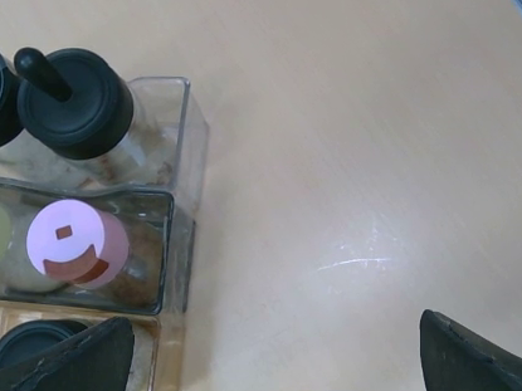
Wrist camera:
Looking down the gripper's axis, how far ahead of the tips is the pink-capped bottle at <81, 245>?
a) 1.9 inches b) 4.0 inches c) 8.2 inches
b)
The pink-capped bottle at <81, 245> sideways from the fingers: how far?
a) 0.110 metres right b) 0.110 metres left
b)
